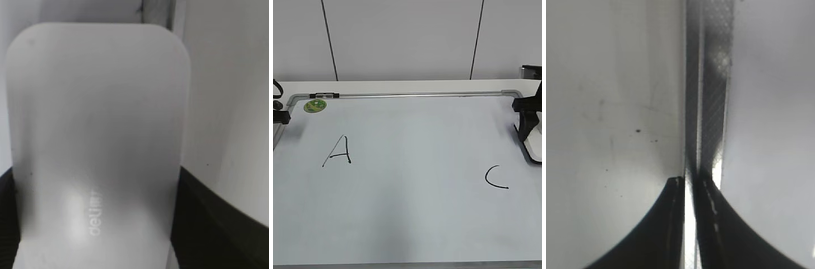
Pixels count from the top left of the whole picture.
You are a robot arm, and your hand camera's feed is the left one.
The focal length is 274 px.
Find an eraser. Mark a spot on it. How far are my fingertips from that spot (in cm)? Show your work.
Where the fingertips would meet: at (94, 181), depth ≈ 12.1 cm
Eraser: at (96, 129), depth ≈ 9.7 cm
Forward = object depth - fingertip depth = 9.7 - 12.1 = -2.4 cm
Right of the fingertips ≈ 0.1 cm
Down from the fingertips ≈ -2.4 cm
Straight-line distance = √(forward² + right² + down²) = √((-2.4)² + 0.1² + (-2.4)²) = 3.4 cm
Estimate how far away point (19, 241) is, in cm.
10.6
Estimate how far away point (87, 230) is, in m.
0.11
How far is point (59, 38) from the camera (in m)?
0.09
